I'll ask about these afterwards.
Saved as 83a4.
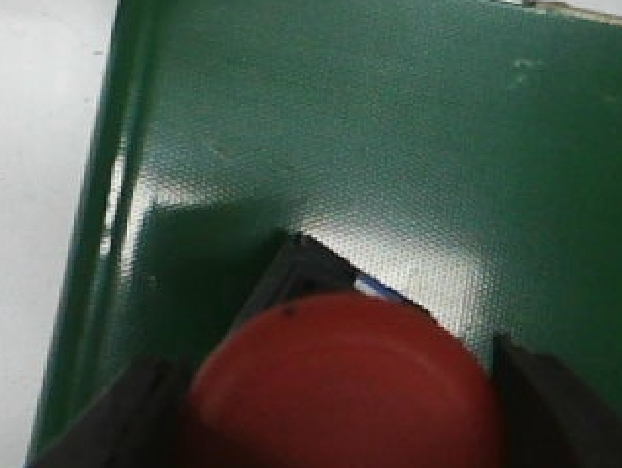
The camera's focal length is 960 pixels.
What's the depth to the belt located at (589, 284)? 0.191m
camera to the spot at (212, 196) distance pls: 0.184m
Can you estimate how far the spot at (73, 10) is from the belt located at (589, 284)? 0.149m
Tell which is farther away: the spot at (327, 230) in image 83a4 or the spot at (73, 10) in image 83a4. the spot at (73, 10) in image 83a4
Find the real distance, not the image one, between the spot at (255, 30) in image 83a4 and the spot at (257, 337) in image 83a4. 0.086m
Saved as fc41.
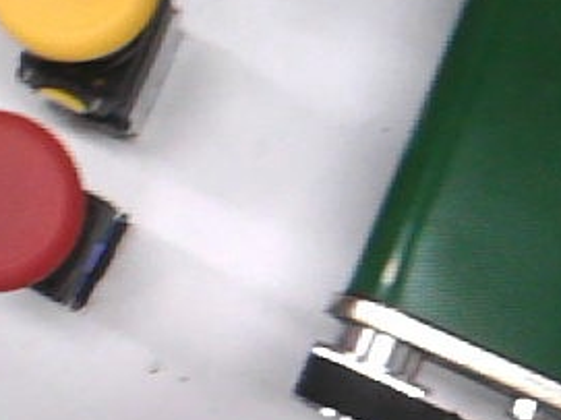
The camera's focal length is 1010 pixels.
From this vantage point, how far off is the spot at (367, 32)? 0.291m
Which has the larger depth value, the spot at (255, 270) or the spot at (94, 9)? the spot at (255, 270)
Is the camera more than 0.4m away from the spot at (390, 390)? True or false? false
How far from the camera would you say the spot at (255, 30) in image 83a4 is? 0.184m
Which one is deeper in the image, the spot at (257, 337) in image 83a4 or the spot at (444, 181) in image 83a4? the spot at (444, 181) in image 83a4
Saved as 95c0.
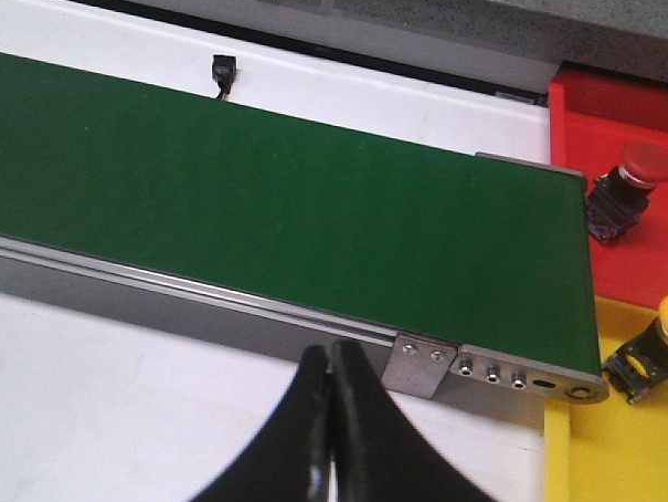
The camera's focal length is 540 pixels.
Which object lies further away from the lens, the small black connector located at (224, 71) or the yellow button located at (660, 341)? the small black connector
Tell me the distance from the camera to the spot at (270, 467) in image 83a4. 0.112m
